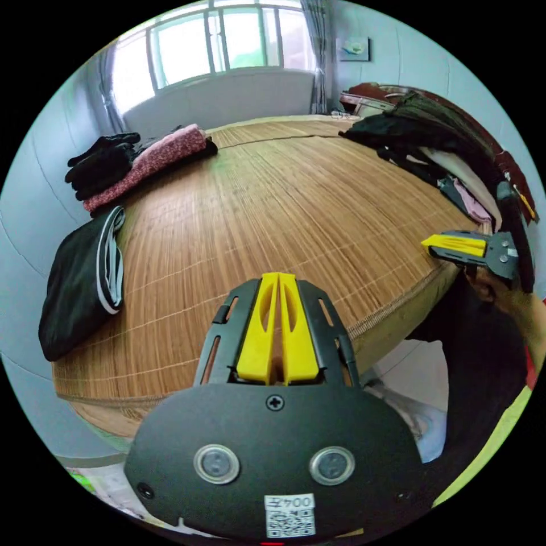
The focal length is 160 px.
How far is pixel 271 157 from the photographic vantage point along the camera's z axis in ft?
1.49

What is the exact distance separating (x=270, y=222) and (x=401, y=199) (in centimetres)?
36.1

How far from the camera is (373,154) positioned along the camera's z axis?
1.658ft

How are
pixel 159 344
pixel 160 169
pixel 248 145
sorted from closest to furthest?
pixel 159 344 < pixel 160 169 < pixel 248 145

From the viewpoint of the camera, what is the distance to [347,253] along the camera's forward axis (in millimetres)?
232

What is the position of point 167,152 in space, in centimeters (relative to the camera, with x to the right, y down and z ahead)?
(-40.1, -46.9, 40.7)

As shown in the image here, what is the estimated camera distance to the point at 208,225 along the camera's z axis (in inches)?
11.46

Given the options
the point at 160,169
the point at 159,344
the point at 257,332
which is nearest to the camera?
the point at 257,332

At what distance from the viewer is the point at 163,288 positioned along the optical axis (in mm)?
223

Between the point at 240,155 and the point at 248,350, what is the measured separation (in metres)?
0.65

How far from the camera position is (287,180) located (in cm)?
35.8

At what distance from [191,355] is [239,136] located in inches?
40.44

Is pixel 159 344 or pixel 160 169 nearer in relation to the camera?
pixel 159 344

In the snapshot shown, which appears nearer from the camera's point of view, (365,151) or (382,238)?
(382,238)

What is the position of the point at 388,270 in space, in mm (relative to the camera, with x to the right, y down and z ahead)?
(177, -11, 210)

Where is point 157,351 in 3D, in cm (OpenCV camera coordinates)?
(-16.0, 10.1, 17.2)

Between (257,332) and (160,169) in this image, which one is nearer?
(257,332)

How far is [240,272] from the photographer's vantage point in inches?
9.08

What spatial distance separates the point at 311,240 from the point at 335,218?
3.10 inches

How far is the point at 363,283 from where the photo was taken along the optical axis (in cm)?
20.3

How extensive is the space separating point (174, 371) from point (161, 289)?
0.427 ft

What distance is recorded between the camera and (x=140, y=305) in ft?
0.68

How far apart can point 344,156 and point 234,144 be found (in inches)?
19.24
